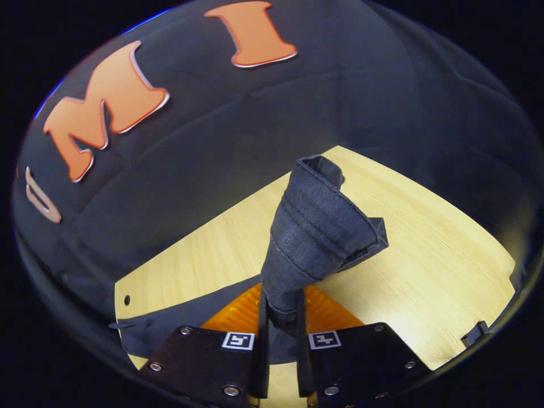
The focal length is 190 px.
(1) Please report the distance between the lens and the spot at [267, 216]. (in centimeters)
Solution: It's 44.1 cm away.
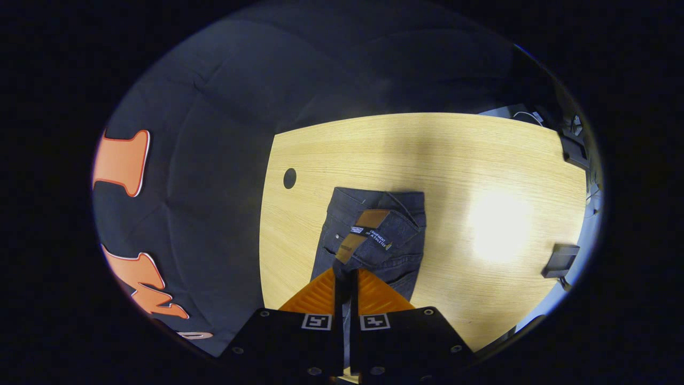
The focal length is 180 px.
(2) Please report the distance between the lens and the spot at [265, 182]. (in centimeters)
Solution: It's 49.2 cm away.
